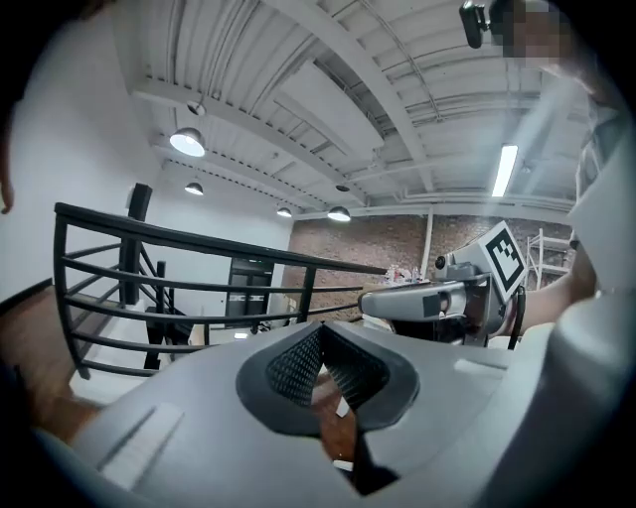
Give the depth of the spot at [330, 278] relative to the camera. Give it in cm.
approximately 488 cm

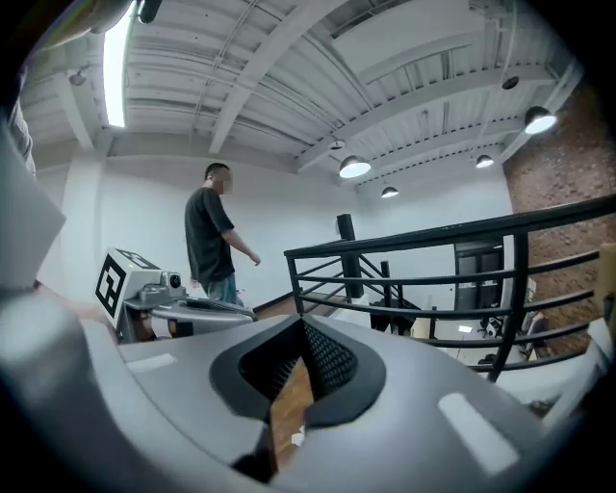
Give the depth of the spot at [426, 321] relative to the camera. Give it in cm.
approximately 313 cm

